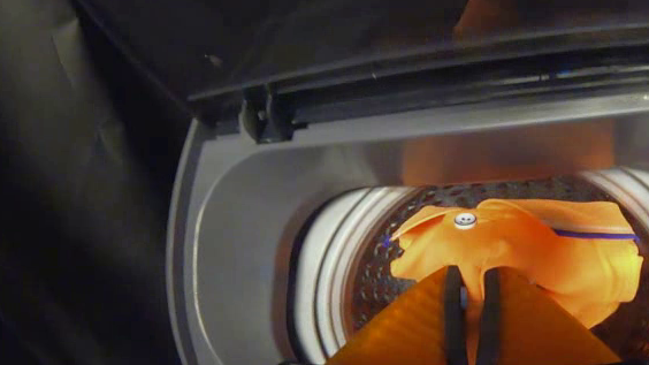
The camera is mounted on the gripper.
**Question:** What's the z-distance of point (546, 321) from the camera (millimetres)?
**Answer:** 95 millimetres.

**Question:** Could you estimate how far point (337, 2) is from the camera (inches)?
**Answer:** 6.1 inches.

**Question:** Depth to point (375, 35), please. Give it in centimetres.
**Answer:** 16.5 centimetres.

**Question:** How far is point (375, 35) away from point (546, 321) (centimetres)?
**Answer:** 15.5 centimetres.

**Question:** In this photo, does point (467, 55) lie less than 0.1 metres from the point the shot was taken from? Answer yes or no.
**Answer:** No.

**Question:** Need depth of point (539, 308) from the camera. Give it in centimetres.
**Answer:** 10.4 centimetres.

